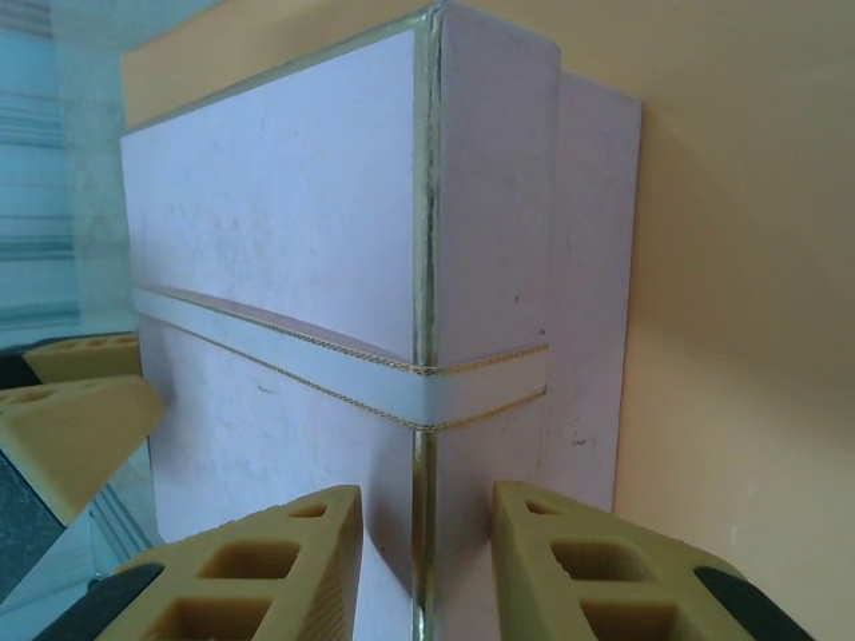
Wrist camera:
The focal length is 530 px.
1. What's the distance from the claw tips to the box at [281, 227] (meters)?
0.060
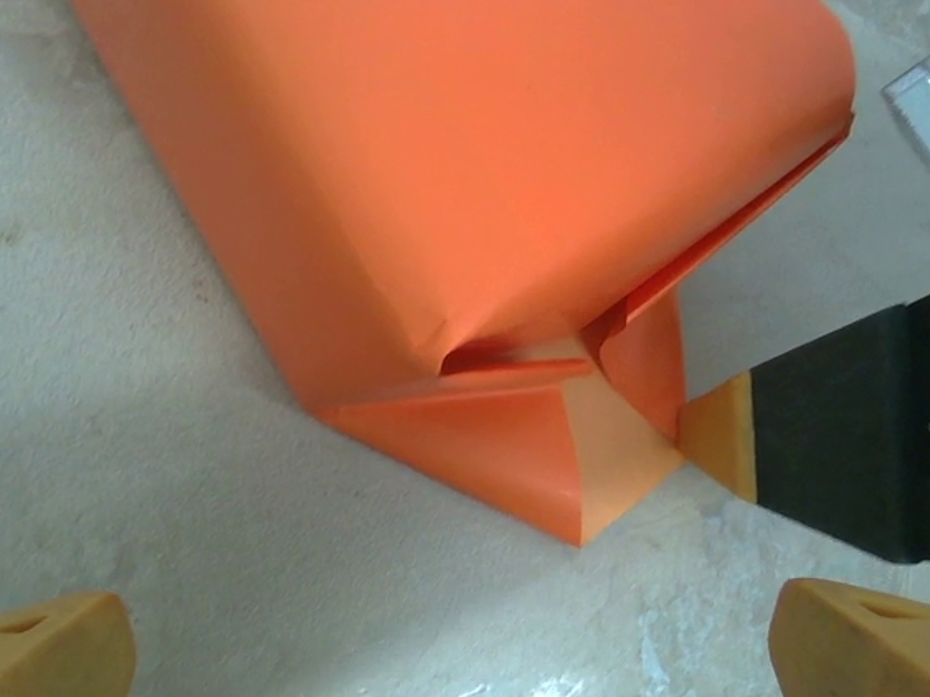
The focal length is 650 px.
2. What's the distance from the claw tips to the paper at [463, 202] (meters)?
0.065
